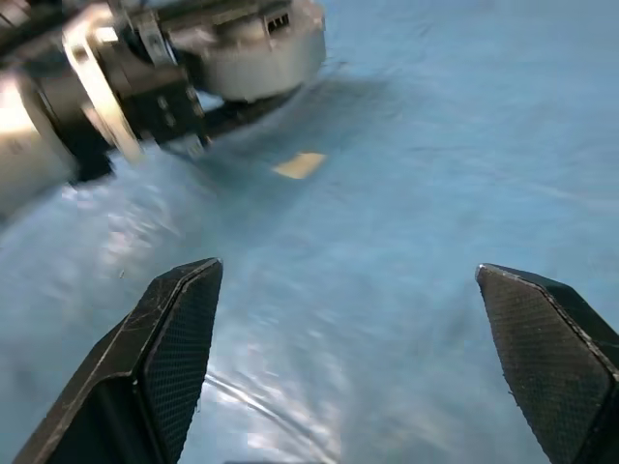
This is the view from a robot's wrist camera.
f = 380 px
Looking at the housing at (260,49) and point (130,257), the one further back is point (130,257).
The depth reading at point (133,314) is 0.07 meters.
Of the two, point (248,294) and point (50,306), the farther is point (50,306).
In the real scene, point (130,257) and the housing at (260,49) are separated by 0.15 meters, point to point.
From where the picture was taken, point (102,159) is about 0.20 meters away.
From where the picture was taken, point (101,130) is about 0.18 meters away.
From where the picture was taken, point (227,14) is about 0.20 meters away.
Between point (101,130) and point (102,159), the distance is 0.02 meters.
